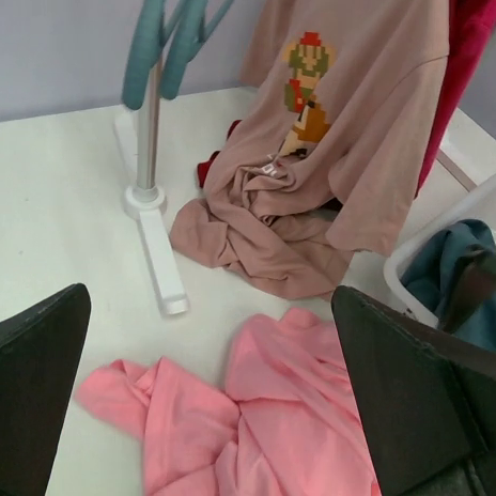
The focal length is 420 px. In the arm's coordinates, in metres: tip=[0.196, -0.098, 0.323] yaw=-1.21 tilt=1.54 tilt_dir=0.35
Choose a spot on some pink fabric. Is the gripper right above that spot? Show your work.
Pink fabric: at (283, 432)
Going straight down, the gripper lands at: (182, 466)
Error right in the image ≈ 0.086 m
Error up in the image ≈ 0.020 m
Image right, in the arm's axes = (cos(yaw), sin(yaw)) = (cos(-1.21), sin(-1.21)) = (0.353, -0.936)
Image up, in the arm's axes = (-sin(yaw), cos(yaw)) = (0.936, 0.353)
Move = error right × image right + error up × image up = 0.086 × (0.353, -0.936) + 0.020 × (0.936, 0.353) = (0.049, -0.073) m
New position = tip + move = (0.196, -0.098) + (0.049, -0.073) = (0.245, -0.171) m
Distance to move = √(0.049² + (-0.073)²) = 0.088 m
Lined up (within 0.02 m)? 0.088 ≥ 0.02, so no
